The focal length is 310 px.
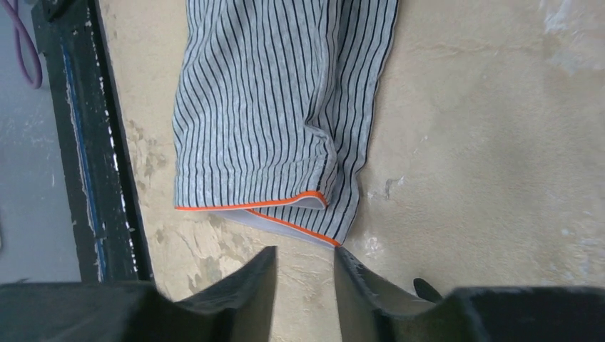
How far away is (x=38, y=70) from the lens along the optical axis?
16.31 inches

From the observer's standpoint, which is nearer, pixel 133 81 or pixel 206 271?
pixel 206 271

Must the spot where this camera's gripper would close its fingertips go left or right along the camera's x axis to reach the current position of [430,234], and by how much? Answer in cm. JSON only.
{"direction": "right", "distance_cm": 7.1}

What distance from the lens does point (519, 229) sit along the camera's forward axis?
15.2cm

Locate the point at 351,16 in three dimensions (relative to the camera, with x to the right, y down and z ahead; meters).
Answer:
(0.027, -0.097, 0.189)

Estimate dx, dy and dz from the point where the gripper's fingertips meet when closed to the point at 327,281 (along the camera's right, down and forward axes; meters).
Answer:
(0.016, 0.036, 0.062)

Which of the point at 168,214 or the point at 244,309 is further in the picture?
the point at 168,214

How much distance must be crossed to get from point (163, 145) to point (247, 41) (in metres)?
0.143

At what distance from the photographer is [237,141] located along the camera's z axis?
0.228 m

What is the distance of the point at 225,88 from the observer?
23.1cm

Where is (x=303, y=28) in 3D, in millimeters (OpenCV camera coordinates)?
(-3, -91, 191)

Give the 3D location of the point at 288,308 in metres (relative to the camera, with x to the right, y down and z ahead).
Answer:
(-0.014, 0.098, 0.226)

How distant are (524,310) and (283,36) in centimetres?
20.0

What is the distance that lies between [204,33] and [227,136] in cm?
8.3

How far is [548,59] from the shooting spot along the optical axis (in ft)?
0.472

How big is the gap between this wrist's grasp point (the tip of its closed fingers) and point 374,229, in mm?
62

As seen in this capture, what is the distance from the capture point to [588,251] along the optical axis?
13.9cm

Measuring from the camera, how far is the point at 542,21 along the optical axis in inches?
5.70

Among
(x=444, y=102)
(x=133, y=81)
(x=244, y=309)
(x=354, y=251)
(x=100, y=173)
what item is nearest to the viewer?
(x=244, y=309)

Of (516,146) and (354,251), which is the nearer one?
(516,146)

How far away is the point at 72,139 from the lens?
0.373 m

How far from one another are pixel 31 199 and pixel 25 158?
61mm

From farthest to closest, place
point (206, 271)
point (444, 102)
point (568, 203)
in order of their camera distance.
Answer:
point (206, 271) → point (444, 102) → point (568, 203)

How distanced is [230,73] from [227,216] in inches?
4.37

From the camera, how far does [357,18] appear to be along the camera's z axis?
188 mm

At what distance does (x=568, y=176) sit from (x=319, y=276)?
0.491 feet

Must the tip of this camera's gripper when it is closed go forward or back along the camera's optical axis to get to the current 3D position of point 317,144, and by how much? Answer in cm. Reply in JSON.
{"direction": "forward", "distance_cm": 4.3}
